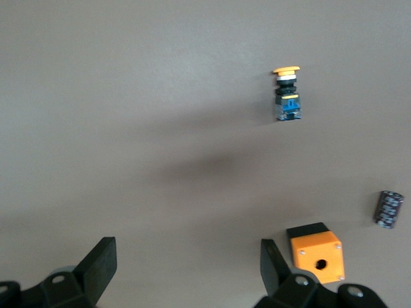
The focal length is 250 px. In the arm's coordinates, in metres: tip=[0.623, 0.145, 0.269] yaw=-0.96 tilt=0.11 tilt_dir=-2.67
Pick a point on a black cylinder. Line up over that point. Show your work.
Black cylinder: at (389, 208)
Going straight down, the gripper lands at: (201, 154)
Gap right in the image: about 0.330 m
Gap up in the image: about -0.098 m
Image right, in the arm's axes = (cos(yaw), sin(yaw)) = (cos(-0.96), sin(-0.96)) = (0.574, -0.819)
Image up, in the arm's axes = (-sin(yaw), cos(yaw)) = (0.819, 0.574)
Move = gap right * image right + gap up * image up = 0.330 * (0.574, -0.819) + (-0.098) * (0.819, 0.574) = (0.109, -0.327) m
New position = tip + move = (0.623, 0.145) + (0.109, -0.327) = (0.732, -0.182) m
Distance to move = sqrt(0.109^2 + (-0.327)^2) = 0.345 m
Lined up to begin with (within 0.02 m)? 0.345 >= 0.02, so no
